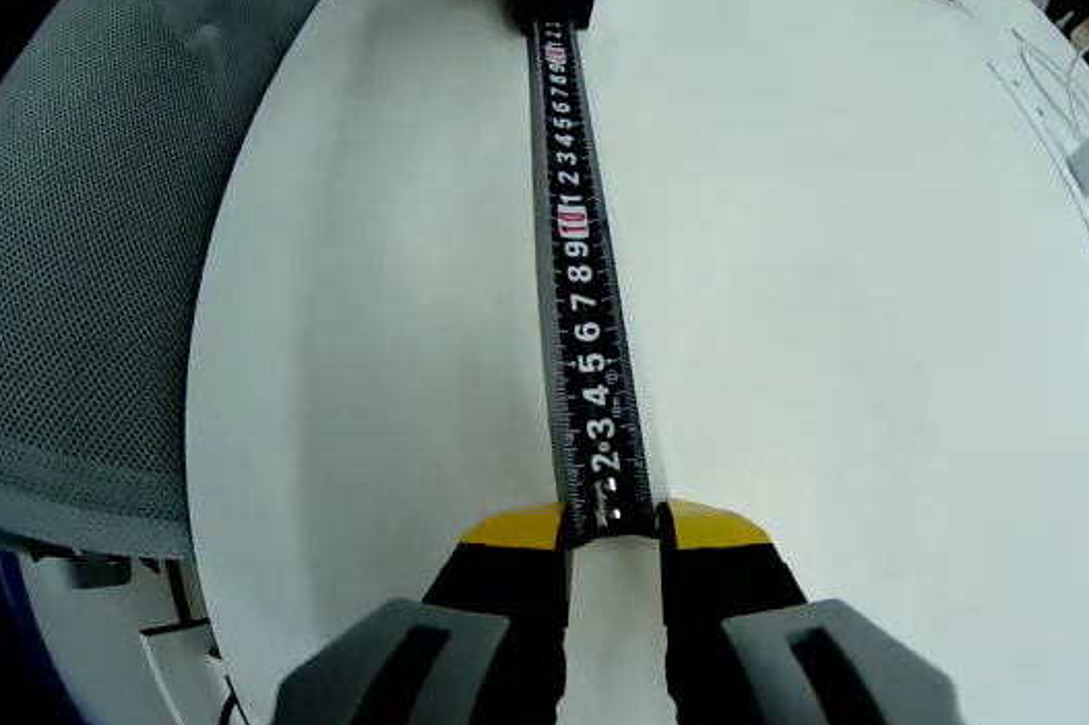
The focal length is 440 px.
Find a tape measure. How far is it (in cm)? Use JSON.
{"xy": [592, 381], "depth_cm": 12.8}
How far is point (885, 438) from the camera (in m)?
0.131
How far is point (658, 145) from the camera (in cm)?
17.7
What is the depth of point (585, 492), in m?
0.115
